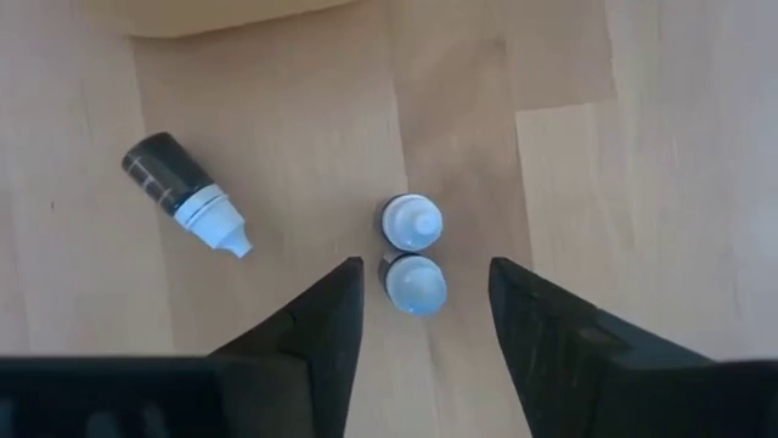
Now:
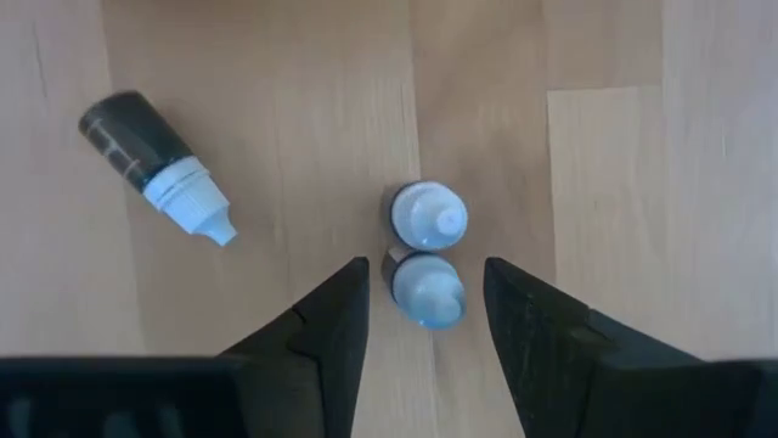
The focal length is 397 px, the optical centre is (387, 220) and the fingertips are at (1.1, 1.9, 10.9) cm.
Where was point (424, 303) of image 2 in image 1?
[411, 295]
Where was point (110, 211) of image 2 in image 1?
[145, 233]
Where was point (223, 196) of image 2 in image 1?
[239, 215]
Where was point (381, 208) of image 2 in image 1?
[374, 219]
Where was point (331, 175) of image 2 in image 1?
[330, 194]
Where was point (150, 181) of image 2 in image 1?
[180, 206]
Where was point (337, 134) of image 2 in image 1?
[333, 159]
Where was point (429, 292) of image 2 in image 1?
[415, 285]
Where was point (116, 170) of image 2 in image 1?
[151, 198]
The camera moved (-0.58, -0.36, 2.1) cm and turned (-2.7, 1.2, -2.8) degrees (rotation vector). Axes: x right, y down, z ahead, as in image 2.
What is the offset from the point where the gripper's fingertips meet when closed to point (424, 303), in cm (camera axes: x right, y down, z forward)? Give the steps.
Same point in image 1: (411, 295)
Lens distortion: small
Without the rotation = (411, 295) rotated by (2.7, -1.2, 2.8) degrees = (399, 277)
Shift in y = 277 - 303 = -26 px
Pixels from centre = 277 - 220 = 57 px
Depth = (focal length * move down - pixels from centre * move ahead) / shift = (397 * (-0.36) - 57 * 2.1) / (-26) = (-142.92 - 119.7) / (-26) = -262.62 / (-26) = 10.1 cm
Right of the camera = (x - centre x) * depth / focal length = (424 - 387) * 10.1 / 397 = 0.9 cm
Down from the camera = (y - centre y) * depth / focal length = (303 - 220) * 10.1 / 397 = 2.1 cm
From the fingertips = (right, down, depth) - fingertips = (0.9, 2.1, 10.1) - (1.1, 1.9, 10.9) = (-0.2, 0.2, -0.8) cm
Between the fingers? yes
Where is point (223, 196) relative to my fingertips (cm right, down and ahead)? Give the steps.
Same point in image 1: (239, 215)
Lens distortion: small
Without the rotation = (239, 215) rotated by (2.7, -1.2, 2.8) degrees = (230, 189)
Shift in x = 230 - 223 = 7 px, too small to triangulate
Estimated depth ≈ 11.7 cm
Right of the camera = (x - centre x) * depth / focal length = (223 - 387) * 11.7 / 397 = -4.8 cm
Down from the camera = (y - centre y) * depth / focal length = (196 - 220) * 11.7 / 397 = -0.7 cm
From the fingertips = (right, down, depth) - fingertips = (-4.8, -0.7, 11.7) - (1.1, 1.9, 10.9) = (-5.9, -2.6, 0.8) cm
Between the fingers? no
